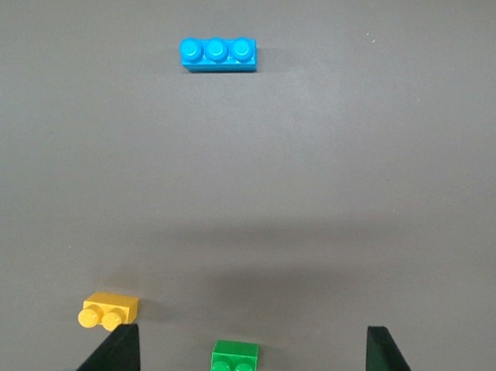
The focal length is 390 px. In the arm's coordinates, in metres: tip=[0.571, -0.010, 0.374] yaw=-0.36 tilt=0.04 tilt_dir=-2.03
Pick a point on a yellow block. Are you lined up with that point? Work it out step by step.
Yellow block: at (111, 309)
Going straight down, the gripper lands at: (273, 198)
Error right in the image ~ -0.221 m
Error up in the image ~ -0.142 m
Image right, in the arm's axes = (cos(yaw), sin(yaw)) = (cos(-0.36), sin(-0.36)) = (0.936, -0.352)
Image up, in the arm's axes = (-sin(yaw), cos(yaw)) = (0.352, 0.936)
Move = error right * image right + error up * image up = -0.221 * (0.936, -0.352) + (-0.142) * (0.352, 0.936) = (-0.257, -0.055) m
Target = tip + move = (0.571, -0.010) + (-0.257, -0.055) = (0.314, -0.065) m
Length of the move = sqrt((-0.257)**2 + (-0.055)**2) = 0.263 m
Lined up (within 0.02 m)? 0.263 >= 0.02, so no
